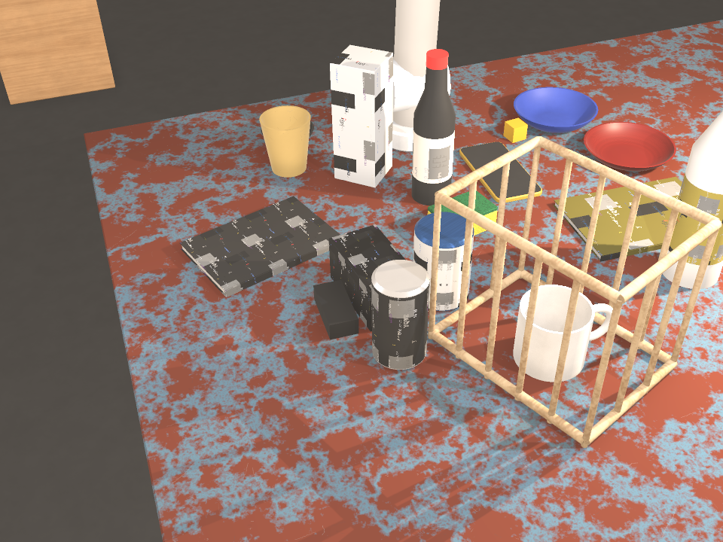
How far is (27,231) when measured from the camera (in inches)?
95.26

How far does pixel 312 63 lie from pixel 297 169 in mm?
2034

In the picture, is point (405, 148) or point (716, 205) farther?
point (405, 148)

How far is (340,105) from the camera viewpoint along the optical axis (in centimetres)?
123.3

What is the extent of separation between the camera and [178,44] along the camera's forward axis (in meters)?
3.401

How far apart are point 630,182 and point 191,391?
551 millimetres

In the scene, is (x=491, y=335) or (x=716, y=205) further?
(x=716, y=205)

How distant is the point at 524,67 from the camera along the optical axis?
5.300ft

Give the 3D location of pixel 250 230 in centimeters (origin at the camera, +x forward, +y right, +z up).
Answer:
(119.7, -15.9, 5.8)

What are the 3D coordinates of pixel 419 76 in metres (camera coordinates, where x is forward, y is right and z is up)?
(1.313, 0.091, 0.307)

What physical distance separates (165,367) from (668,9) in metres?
3.280

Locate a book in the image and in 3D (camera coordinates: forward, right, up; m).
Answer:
(259,245), at (1.169, -0.143, 0.035)

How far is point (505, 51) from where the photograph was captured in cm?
330.4

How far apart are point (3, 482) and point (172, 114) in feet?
5.145

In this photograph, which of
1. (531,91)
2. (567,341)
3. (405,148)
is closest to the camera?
(567,341)

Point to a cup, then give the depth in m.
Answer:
(286, 141), 1.275 m

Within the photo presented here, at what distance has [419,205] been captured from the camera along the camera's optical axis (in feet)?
4.131

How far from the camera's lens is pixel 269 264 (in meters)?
1.136

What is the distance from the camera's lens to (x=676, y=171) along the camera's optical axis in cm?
132.2
